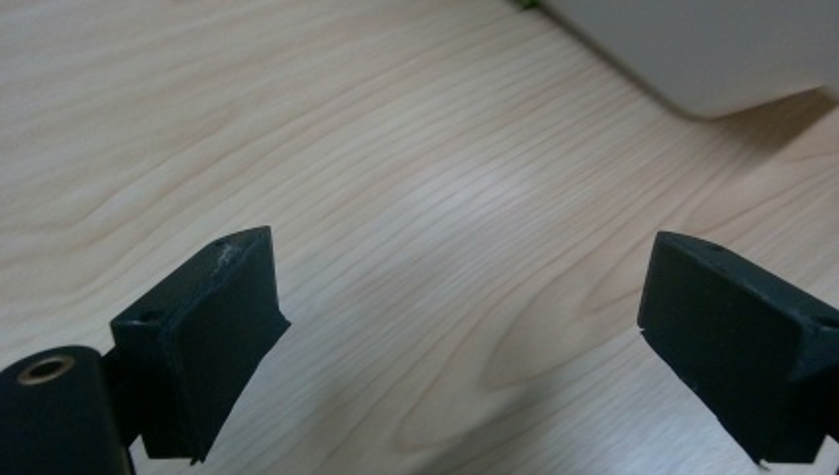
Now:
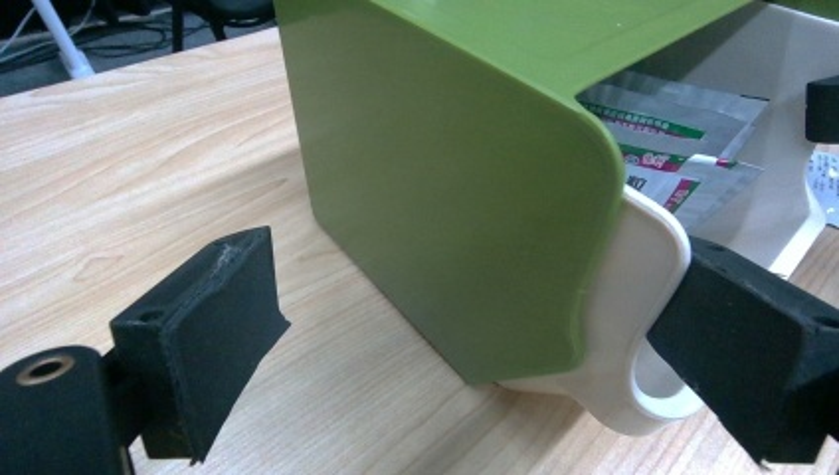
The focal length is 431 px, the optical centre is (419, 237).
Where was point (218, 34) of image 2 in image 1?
out of view
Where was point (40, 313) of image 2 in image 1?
out of view
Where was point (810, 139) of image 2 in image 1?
moved
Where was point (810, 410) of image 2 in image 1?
on the gripper
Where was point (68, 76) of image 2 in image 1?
out of view
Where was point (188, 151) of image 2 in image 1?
out of view
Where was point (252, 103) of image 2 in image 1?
out of view
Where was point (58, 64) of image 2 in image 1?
out of view
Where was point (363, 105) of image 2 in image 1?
out of view
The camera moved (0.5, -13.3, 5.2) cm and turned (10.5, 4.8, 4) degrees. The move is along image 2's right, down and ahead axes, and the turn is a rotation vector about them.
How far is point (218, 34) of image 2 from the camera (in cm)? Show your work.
In image 1: out of view, so can't triangulate
Depth ≈ 86.5 cm
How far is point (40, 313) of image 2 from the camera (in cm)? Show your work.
In image 1: out of view, so can't triangulate
Depth ≈ 18.8 cm
